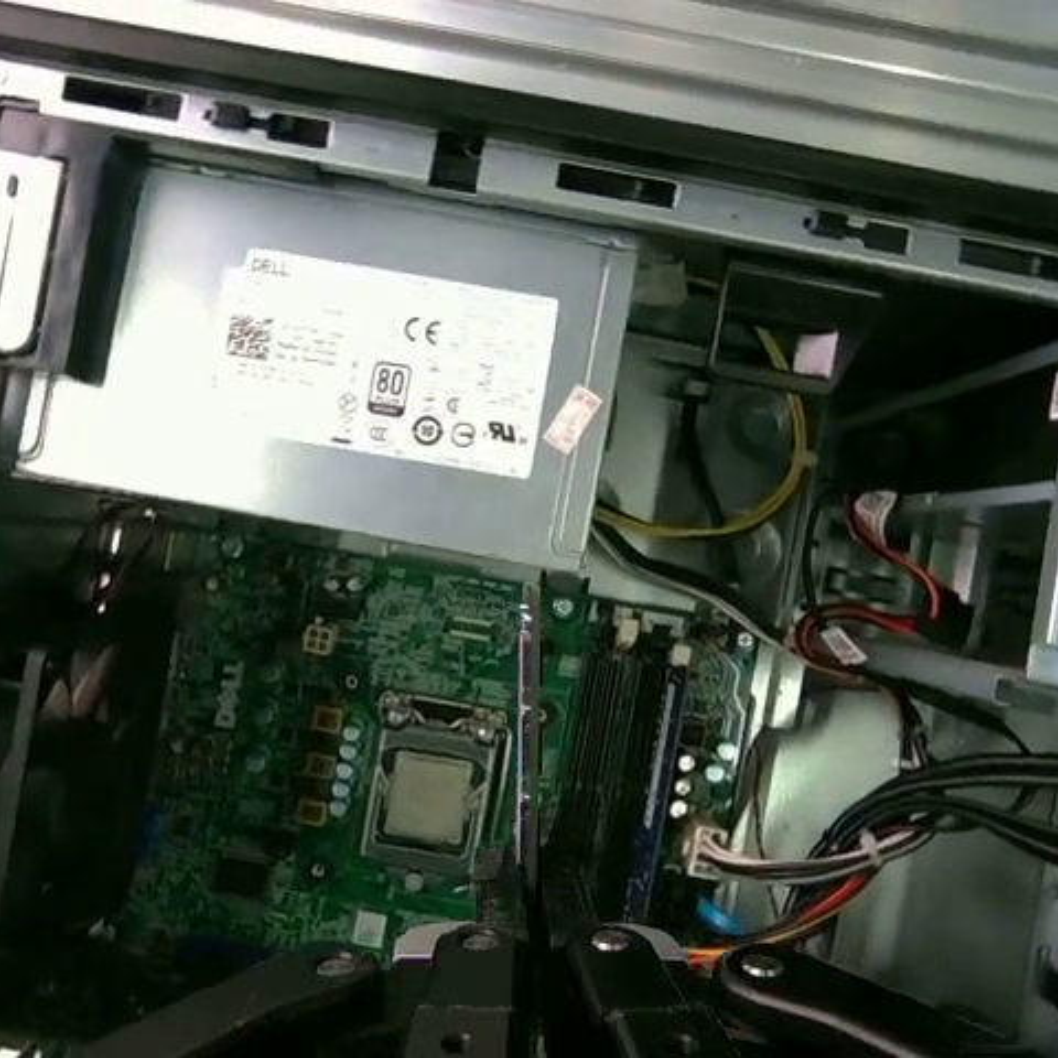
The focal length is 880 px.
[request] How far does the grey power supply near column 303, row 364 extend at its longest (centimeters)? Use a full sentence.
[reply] Measured along its longest side, the grey power supply near column 303, row 364 is about 11.4 centimeters.
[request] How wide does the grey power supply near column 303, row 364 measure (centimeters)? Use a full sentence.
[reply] The grey power supply near column 303, row 364 is roughly 7.9 centimeters across.
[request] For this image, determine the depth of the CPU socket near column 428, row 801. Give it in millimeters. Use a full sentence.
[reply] Along the camera's viewing axis, the CPU socket near column 428, row 801 is 336 millimeters out.
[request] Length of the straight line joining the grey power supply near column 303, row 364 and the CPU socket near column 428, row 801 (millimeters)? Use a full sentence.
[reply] The estimated distance from the CPU socket near column 428, row 801 to the grey power supply near column 303, row 364 is 196 millimeters.
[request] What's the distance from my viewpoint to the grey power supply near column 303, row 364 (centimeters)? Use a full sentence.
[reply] Measured from the camera, the grey power supply near column 303, row 364 is 20.2 centimeters away.
